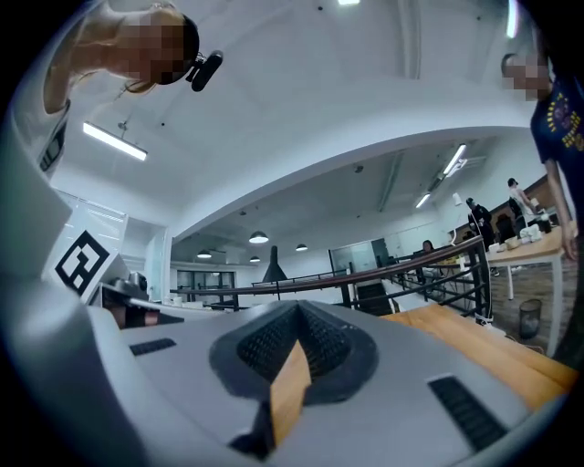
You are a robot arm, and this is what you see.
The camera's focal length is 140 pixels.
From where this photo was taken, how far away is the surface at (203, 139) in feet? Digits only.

6.5

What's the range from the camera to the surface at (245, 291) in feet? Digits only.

4.6

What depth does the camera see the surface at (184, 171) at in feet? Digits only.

8.2

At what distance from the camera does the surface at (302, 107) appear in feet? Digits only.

5.5

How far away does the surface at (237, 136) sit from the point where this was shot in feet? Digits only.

7.1

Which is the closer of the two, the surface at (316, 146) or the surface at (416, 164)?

surface at (316, 146)

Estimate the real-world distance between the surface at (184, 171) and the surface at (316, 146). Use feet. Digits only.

10.1

